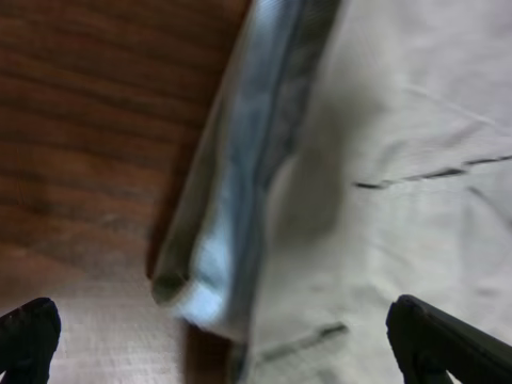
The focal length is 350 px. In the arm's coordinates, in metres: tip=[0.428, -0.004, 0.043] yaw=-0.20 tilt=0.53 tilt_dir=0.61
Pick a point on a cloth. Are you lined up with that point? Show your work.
Cloth: pixel (412, 206)
Where the gripper would land: (175, 264)
Gap right in the image ~ 0.131 m
Gap up in the image ~ 0.020 m
Image right, in the arm's axes = (cos(yaw), sin(yaw)) = (cos(-0.20), sin(-0.20)) = (0.980, -0.199)
Image up, in the arm's axes = (-sin(yaw), cos(yaw)) = (0.199, 0.980)
Move = gap right * image right + gap up * image up = 0.131 * (0.980, -0.199) + 0.020 * (0.199, 0.980) = (0.132, -0.006) m
Target = tip + move = (0.428, -0.004) + (0.132, -0.006) = (0.560, -0.010) m
Distance to move = sqrt(0.132**2 + (-0.006)**2) = 0.132 m
Lined up (within 0.02 m)? 0.132 >= 0.02, so no
